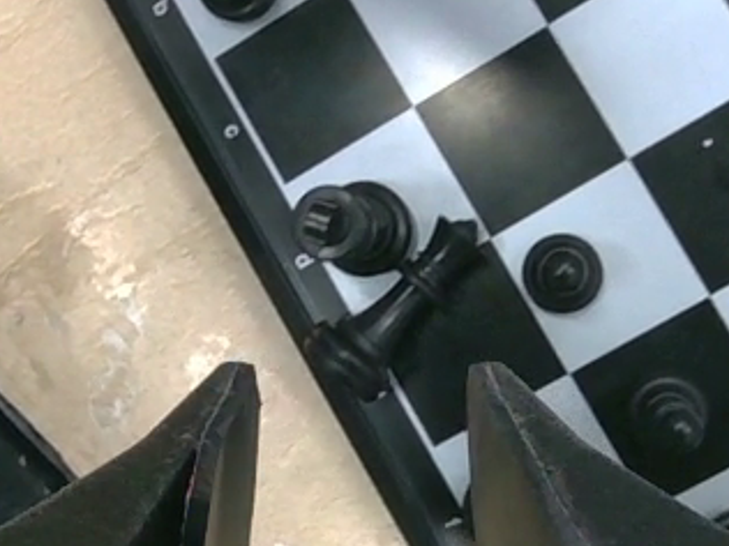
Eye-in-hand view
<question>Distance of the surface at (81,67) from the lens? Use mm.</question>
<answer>238 mm.</answer>
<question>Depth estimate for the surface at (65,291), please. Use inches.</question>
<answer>The depth is 9.4 in.</answer>
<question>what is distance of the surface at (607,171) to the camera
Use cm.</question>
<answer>I'd say 20.0 cm.</answer>
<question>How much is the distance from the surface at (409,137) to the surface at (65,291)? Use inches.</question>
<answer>I'd say 3.6 in.</answer>
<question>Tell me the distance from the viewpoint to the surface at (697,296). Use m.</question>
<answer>Around 0.197 m.</answer>
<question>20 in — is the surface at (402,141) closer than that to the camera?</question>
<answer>yes</answer>
